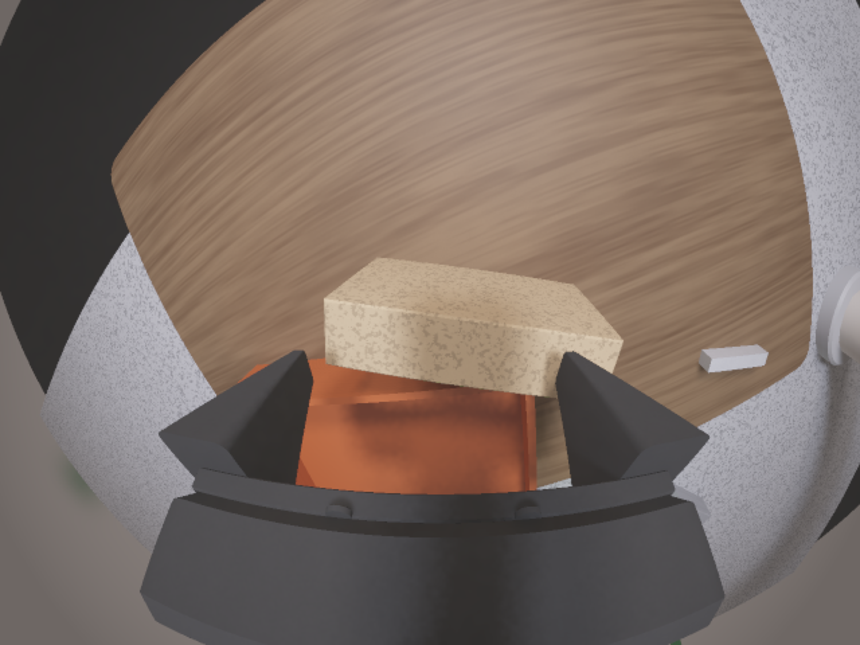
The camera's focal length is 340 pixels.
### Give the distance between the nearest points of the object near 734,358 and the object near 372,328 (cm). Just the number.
11.0

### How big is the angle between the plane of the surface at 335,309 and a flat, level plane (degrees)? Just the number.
2

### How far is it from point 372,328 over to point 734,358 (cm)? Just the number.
23.4

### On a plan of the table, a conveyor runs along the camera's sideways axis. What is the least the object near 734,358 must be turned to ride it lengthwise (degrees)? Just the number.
5

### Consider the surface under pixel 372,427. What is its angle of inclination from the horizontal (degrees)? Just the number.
0

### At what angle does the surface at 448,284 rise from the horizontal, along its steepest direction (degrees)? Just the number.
90

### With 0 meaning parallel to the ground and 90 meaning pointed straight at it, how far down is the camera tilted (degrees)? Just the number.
66

